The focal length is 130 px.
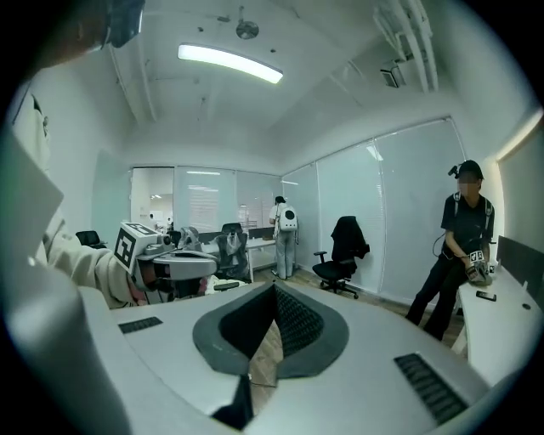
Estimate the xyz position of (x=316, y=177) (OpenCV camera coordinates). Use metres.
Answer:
(0.783, -0.825, 2.350)

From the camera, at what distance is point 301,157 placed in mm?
2634

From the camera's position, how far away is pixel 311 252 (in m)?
2.564

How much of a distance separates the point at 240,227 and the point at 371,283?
221.3cm

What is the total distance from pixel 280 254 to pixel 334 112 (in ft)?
9.359

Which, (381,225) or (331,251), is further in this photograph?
(331,251)

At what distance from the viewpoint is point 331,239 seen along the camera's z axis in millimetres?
2164

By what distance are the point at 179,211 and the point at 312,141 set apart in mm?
2985

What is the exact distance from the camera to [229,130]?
2.556 metres

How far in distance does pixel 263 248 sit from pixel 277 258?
0.639 metres

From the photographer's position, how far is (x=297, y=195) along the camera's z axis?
9.310 ft

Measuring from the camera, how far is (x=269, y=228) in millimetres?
2983

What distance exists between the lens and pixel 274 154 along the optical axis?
312.6 cm

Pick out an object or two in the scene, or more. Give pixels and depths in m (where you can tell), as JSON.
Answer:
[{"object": "black office chair", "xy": [343, 246], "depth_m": 1.751}, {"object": "white table", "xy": [501, 331]}]

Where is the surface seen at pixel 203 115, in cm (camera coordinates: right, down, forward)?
(-158.8, -229.7, 212.6)

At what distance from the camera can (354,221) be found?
167.9 cm

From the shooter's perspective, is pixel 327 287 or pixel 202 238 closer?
pixel 327 287

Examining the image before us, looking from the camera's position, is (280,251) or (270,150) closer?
(280,251)
